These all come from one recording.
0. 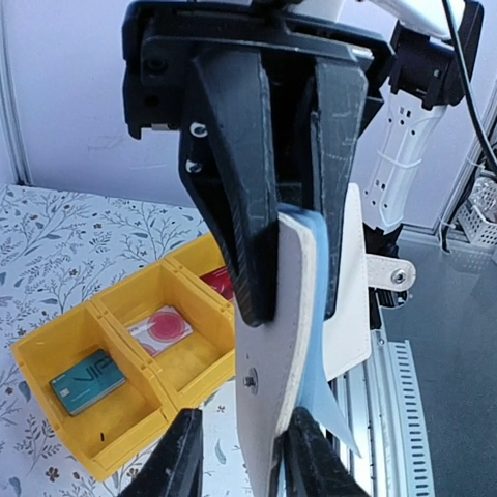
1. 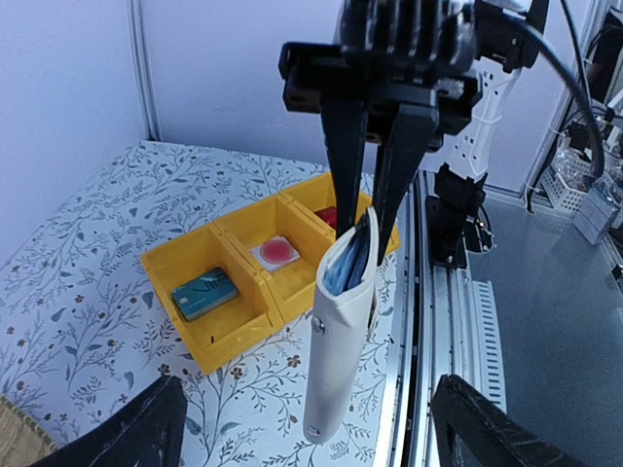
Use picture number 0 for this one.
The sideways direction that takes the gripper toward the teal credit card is left.
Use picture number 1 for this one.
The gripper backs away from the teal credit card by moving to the right.
